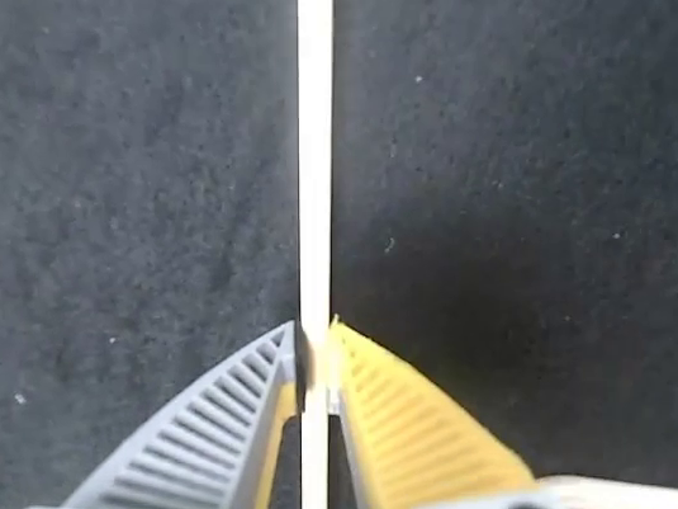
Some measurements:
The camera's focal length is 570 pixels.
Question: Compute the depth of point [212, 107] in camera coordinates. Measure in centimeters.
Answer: 10.7 cm

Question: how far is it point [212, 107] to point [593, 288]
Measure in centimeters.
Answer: 8.4 cm

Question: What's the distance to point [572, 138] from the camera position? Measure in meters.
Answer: 0.108 m

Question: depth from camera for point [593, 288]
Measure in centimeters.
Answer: 11.9 cm

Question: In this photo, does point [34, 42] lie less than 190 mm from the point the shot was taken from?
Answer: yes

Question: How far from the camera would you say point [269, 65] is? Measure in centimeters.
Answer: 10.6 cm

